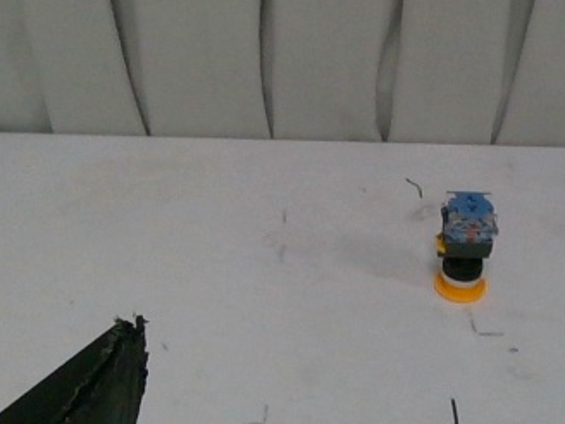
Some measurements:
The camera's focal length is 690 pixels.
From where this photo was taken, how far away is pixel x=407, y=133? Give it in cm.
Its depth is about 68.1 centimeters.

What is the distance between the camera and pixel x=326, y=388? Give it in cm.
About 42.5 centimeters from the camera.

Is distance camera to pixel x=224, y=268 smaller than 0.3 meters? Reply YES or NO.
NO

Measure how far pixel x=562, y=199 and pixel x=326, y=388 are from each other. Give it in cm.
Estimated: 30.8 centimeters.

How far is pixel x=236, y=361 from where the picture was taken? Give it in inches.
Looks like 17.6 inches.

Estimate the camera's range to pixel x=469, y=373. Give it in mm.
Pixel x=469, y=373 sits about 430 millimeters away.

